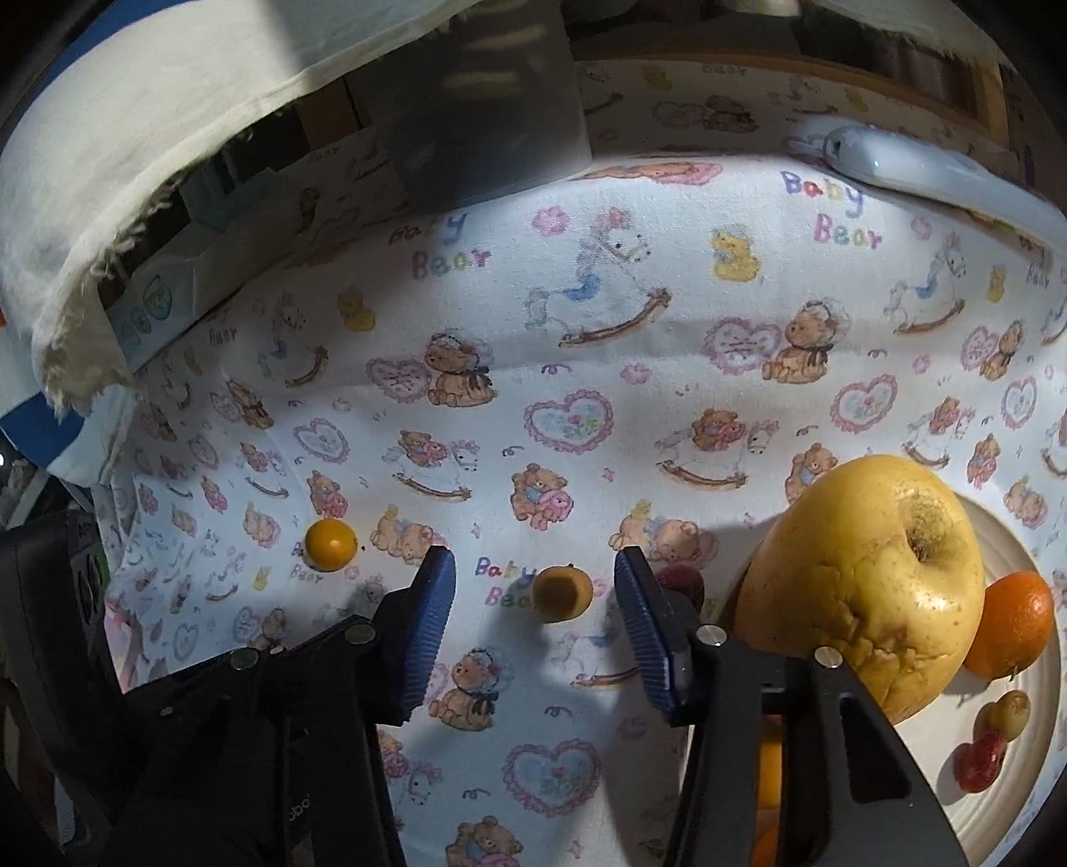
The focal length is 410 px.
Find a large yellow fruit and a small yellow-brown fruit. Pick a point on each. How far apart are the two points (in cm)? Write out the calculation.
Large yellow fruit: at (867, 574), depth ~ 6.8 cm
Small yellow-brown fruit: at (562, 592), depth ~ 15.3 cm
Offset in the image plane ~ 7.1 cm
Depth offset = 15.3 - 6.8 = 8.5 cm
Total distance = sqrt(offset in the image plane**2 + depth offset**2) = sqrt(7.1**2 + 8.5**2) = 11.1 cm
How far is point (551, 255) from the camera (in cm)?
11.6
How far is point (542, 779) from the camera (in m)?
0.115
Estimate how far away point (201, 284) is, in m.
0.142
